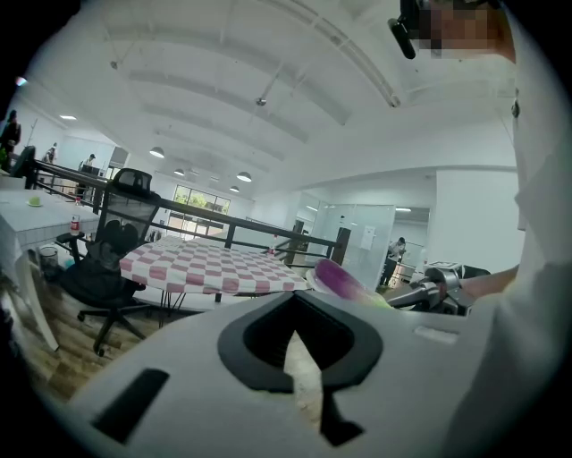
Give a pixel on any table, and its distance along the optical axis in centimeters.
(205, 269), 68cm

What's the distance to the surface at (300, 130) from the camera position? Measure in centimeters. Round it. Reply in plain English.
Looking through the camera, the surface at (300, 130) is about 360cm away.

